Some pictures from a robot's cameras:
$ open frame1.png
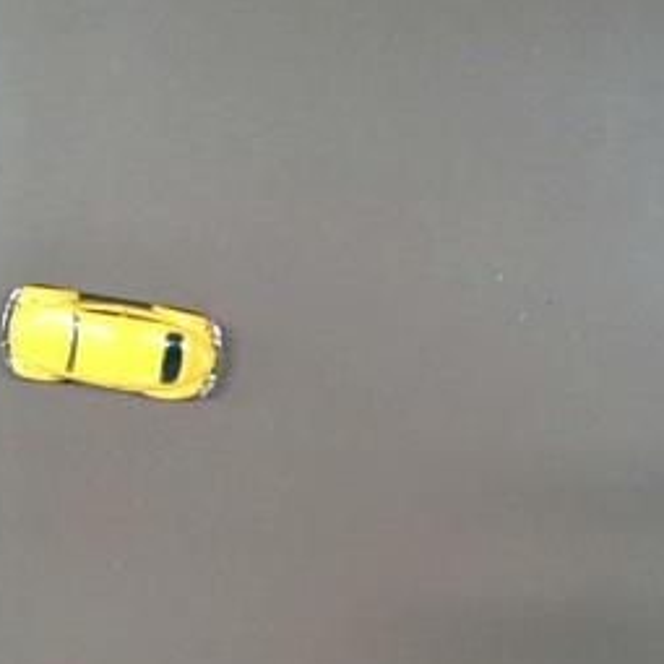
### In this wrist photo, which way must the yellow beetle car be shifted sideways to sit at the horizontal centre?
right

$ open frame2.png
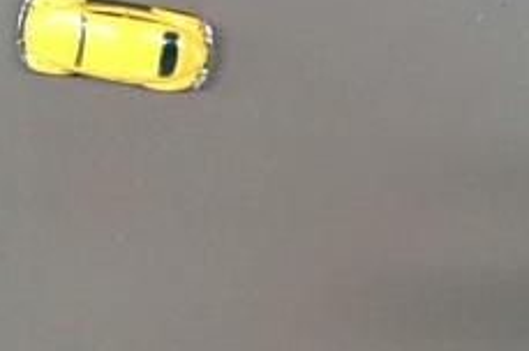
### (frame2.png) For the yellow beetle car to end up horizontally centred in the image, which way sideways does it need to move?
right

